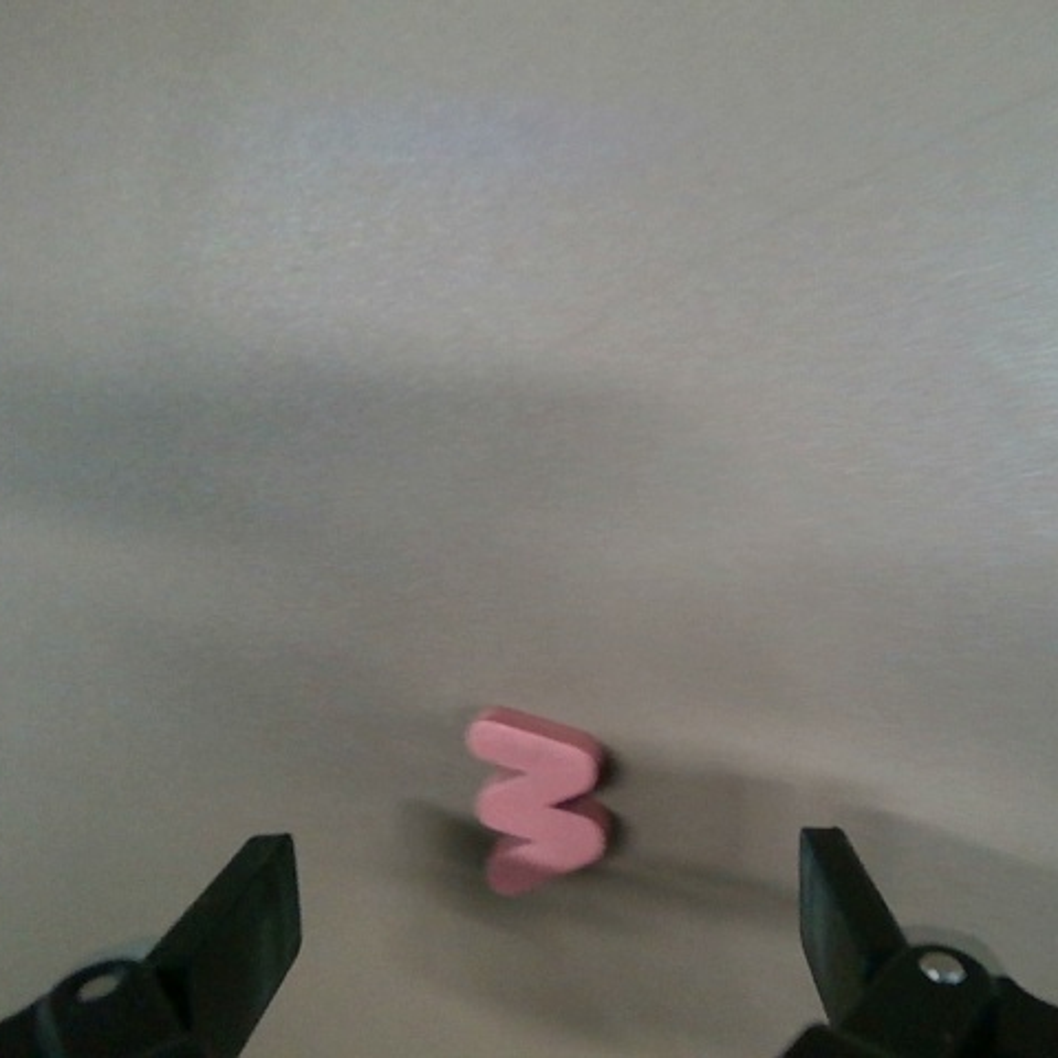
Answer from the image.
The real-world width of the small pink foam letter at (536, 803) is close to 2.3 centimeters.
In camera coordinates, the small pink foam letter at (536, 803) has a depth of 16.4 centimeters.
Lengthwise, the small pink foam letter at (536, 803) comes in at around 3.3 centimeters.
